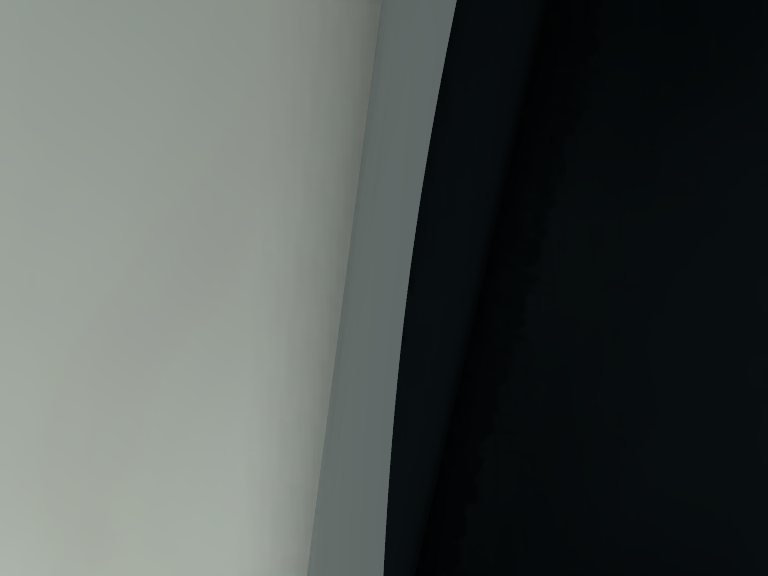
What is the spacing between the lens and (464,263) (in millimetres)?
335

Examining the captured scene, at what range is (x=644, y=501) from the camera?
147mm

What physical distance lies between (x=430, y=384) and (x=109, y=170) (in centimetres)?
25.8

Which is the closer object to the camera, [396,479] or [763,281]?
[763,281]

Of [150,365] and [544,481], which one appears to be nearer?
[544,481]

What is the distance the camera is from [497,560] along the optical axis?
0.253 metres

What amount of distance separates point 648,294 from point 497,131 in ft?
0.596

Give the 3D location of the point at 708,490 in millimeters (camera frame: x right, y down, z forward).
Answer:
(85, 53, 124)

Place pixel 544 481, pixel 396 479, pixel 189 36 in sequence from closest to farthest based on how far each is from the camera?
pixel 189 36, pixel 544 481, pixel 396 479

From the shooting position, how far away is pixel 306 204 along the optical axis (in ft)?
0.710

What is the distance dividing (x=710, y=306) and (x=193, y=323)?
0.212m

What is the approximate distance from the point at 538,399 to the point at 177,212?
19.2 cm

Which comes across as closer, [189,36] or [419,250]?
[189,36]

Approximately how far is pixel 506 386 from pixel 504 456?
3.8cm

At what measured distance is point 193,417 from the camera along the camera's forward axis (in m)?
0.251

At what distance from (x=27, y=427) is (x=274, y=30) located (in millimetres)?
236

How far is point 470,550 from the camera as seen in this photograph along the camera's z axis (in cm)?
29.6

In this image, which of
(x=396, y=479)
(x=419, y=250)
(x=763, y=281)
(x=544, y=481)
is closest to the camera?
(x=763, y=281)

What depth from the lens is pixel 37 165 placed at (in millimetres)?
205

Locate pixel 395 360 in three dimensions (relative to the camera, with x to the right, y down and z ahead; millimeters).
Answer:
(1, 3, 21)

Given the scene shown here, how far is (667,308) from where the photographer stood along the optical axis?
0.148 metres

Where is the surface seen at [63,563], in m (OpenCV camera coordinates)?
(-0.191, 0.164, 0.280)

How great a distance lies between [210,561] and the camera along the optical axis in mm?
286
